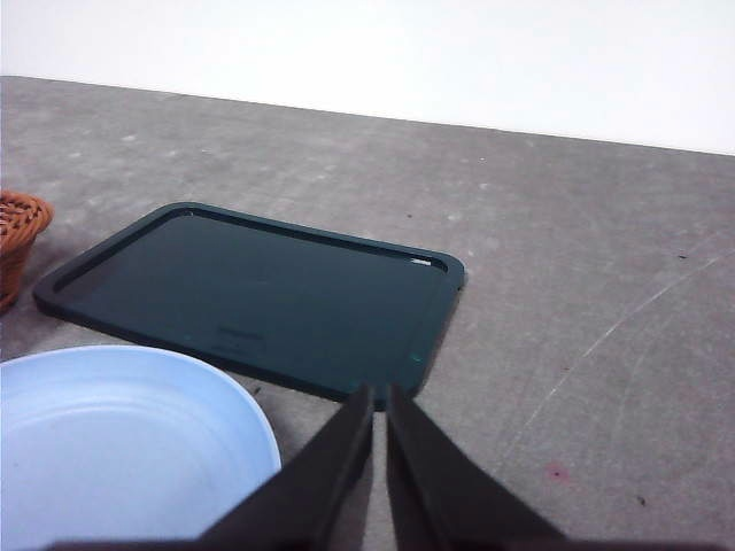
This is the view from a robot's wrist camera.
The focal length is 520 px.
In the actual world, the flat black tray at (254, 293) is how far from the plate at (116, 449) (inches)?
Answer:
5.1 inches or so.
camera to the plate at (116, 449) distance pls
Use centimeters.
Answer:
25.3 centimeters or so.
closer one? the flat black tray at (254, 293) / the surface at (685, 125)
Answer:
The flat black tray at (254, 293) is the nearer one.
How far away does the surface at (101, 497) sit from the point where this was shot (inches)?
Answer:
Maybe 9.1 inches.
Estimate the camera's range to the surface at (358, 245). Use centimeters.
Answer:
41.3 centimeters or so.
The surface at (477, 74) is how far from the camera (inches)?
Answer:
The depth is 26.8 inches.
